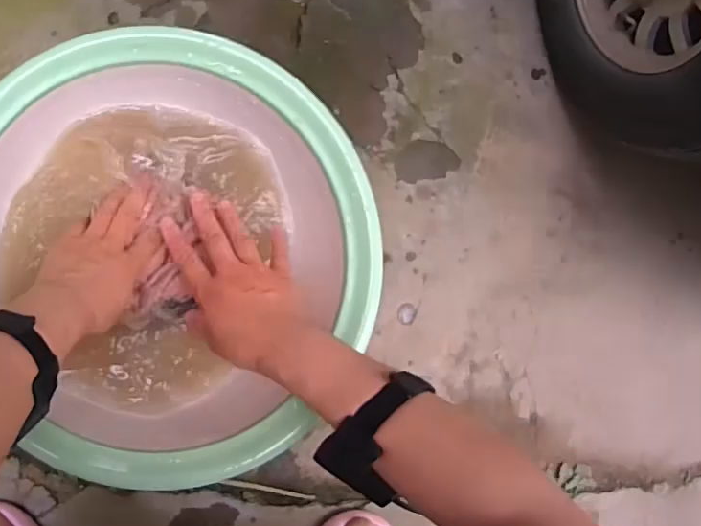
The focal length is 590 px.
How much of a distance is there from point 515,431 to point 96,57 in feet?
2.00

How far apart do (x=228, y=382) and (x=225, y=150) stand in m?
0.22

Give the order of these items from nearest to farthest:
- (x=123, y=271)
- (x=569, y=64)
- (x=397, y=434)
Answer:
1. (x=397, y=434)
2. (x=123, y=271)
3. (x=569, y=64)

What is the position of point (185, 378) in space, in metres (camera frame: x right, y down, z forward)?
(-0.152, 0.111, 0.536)

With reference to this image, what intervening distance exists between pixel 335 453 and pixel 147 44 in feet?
1.18

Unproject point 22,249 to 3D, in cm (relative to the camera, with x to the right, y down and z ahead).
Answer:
(-29.6, -0.5, 47.8)

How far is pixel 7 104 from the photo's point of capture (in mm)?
399

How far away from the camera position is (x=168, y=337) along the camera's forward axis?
53.1 cm

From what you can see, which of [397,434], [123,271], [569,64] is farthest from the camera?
[569,64]

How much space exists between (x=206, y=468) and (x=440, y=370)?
0.978 feet

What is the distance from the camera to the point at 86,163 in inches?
20.04

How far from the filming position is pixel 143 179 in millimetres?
517

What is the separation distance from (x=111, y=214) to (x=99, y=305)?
0.331 ft

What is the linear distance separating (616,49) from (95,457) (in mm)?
690

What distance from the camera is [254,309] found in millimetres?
454

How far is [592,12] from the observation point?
0.65 m

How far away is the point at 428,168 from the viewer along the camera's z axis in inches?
26.18

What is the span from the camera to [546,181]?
2.370ft

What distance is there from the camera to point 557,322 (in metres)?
0.70

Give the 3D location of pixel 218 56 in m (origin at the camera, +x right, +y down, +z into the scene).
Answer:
(-0.110, -0.173, 0.468)

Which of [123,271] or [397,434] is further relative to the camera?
[123,271]

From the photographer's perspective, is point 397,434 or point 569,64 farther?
point 569,64
